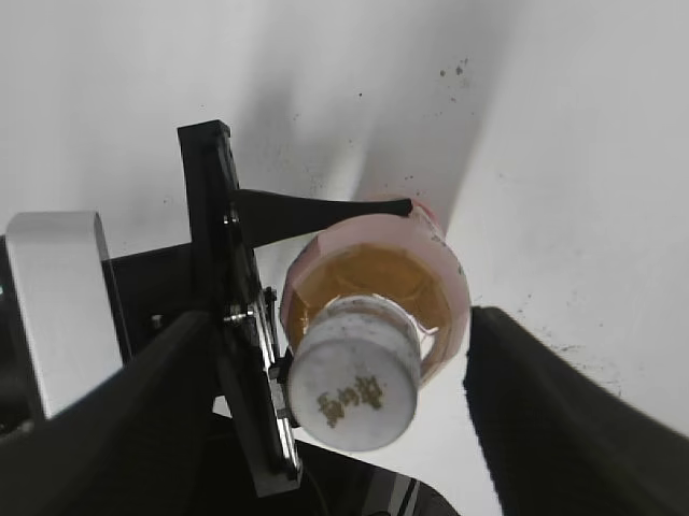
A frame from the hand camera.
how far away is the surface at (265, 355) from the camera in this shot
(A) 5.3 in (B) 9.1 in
B
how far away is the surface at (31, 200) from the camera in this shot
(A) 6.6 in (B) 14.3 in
B
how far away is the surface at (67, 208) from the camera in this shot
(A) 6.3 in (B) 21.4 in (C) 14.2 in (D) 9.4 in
C
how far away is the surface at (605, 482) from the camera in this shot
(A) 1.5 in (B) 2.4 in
B
